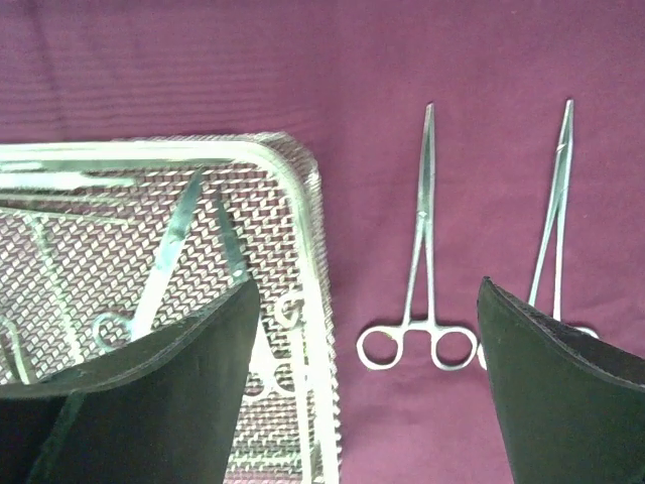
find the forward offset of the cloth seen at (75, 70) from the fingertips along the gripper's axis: I'd say 12 cm.
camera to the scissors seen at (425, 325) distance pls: It's about 26 cm away.
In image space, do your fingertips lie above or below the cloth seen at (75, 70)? The fingertips appear below the cloth seen at (75, 70) in the picture.
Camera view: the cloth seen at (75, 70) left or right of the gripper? For the cloth seen at (75, 70), it's left.
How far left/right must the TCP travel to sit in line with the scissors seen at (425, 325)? Estimate: 3 cm right.
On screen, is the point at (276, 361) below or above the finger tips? In the photo, the point at (276, 361) is below the finger tips.
